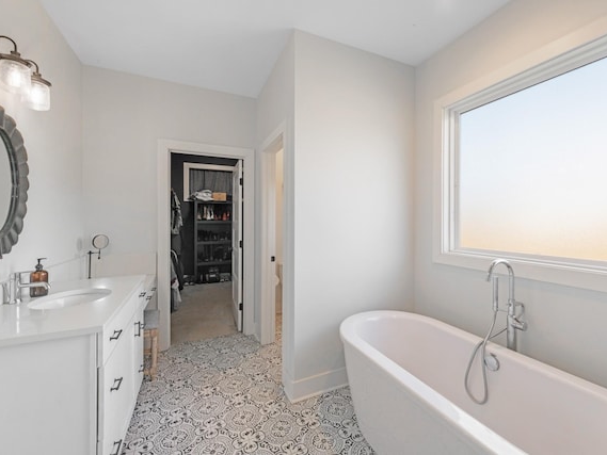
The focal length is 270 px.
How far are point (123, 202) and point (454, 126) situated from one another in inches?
118

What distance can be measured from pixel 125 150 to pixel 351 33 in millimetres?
2241

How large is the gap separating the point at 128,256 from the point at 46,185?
92 centimetres

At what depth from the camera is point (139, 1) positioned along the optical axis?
178cm

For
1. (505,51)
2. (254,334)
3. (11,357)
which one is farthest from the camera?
(254,334)

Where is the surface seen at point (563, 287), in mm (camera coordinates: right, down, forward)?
(1407, 323, 1368)

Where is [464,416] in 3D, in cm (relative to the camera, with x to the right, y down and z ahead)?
(57, 67, 92)

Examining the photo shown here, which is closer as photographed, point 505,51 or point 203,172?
point 505,51

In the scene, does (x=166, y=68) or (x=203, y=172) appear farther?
(x=203, y=172)

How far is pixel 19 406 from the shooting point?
1069mm

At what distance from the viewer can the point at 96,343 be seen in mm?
1143

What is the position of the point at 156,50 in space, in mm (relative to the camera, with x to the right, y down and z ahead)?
(-1203, -1460, 2305)

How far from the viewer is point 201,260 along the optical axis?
5565 mm

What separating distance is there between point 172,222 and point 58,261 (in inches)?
85.8

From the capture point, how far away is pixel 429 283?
2200mm

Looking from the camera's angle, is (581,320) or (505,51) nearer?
(581,320)

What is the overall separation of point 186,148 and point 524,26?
2831mm

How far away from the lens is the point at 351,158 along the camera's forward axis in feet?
6.90

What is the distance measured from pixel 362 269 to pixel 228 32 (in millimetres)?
2065

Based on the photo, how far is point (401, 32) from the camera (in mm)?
1930

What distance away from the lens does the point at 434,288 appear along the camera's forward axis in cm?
215

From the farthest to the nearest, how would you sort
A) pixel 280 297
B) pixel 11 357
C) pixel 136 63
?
1. pixel 280 297
2. pixel 136 63
3. pixel 11 357

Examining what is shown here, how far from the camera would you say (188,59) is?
2.41m
